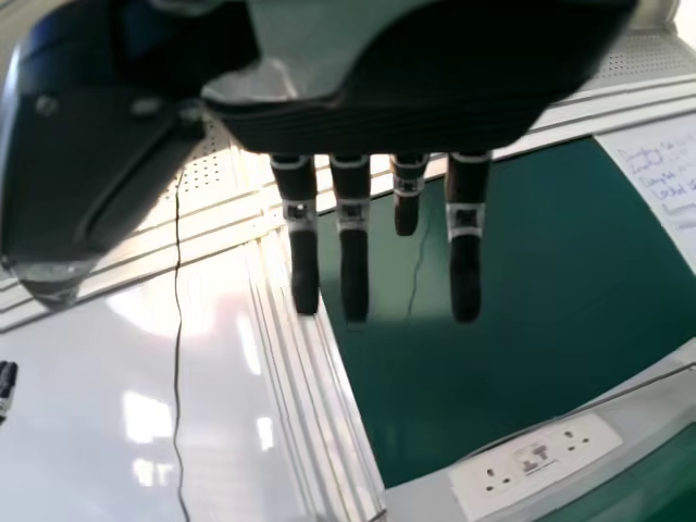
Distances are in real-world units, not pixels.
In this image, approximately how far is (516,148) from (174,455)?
820 millimetres

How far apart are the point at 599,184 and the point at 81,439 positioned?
1.05 m

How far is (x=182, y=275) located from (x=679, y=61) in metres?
1.41

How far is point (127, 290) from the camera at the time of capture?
68.2cm

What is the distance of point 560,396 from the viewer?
545 millimetres

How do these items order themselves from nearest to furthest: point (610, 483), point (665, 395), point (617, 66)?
point (610, 483) → point (665, 395) → point (617, 66)

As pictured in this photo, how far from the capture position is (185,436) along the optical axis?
0.56 metres

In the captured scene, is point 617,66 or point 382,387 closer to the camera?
point 382,387

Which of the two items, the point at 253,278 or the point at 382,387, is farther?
the point at 253,278

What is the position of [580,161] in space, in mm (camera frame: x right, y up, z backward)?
(422, 202, -753)

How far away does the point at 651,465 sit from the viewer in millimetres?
392

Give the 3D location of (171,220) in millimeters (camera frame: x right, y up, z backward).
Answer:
(-382, 79, -731)

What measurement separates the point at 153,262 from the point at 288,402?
36.3cm

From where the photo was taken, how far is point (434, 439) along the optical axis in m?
0.54

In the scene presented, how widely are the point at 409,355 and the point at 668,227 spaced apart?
557mm

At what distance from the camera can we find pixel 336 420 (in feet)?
1.86

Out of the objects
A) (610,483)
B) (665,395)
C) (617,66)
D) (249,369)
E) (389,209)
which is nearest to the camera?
(610,483)

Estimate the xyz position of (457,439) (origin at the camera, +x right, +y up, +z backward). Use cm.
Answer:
(12.1, -25.0, -53.6)

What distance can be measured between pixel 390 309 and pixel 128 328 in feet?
1.51

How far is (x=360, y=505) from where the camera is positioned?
0.50 meters

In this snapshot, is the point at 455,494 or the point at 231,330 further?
the point at 231,330

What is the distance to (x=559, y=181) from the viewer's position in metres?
0.73

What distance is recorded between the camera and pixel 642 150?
2.508ft
